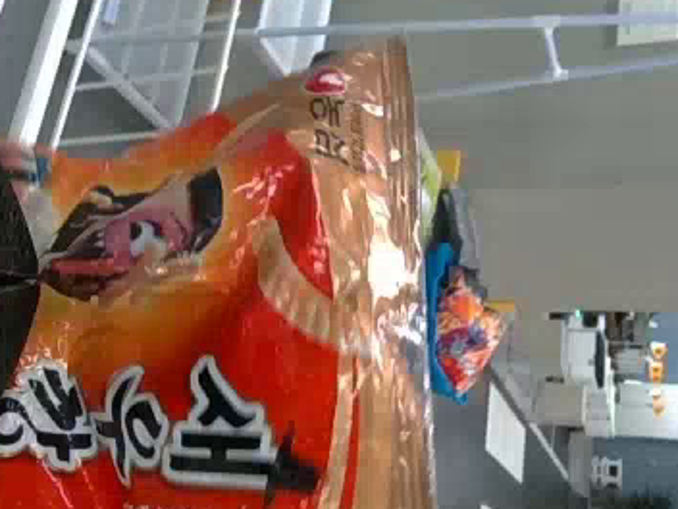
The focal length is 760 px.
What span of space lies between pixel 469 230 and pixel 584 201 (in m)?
0.248

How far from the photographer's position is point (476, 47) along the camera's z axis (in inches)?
65.99

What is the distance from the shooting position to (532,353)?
6.393 metres

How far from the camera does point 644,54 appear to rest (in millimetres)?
1537

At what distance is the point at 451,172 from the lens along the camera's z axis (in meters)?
1.576

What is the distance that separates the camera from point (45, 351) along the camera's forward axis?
18.0 centimetres

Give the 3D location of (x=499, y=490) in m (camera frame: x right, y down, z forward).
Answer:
(1.305, 1.931, 6.214)

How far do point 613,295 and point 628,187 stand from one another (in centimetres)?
56.4

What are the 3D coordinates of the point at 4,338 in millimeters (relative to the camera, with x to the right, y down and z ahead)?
(-69, 17, 152)

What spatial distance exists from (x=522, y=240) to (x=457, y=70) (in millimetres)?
417

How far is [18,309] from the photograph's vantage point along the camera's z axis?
157 millimetres

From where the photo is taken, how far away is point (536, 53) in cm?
161.5

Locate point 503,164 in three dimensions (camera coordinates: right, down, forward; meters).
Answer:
(0.338, -0.184, 1.598)

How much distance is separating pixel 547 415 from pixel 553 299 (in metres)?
5.376

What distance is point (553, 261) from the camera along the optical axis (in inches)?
73.21

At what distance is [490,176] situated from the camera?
160.2 centimetres
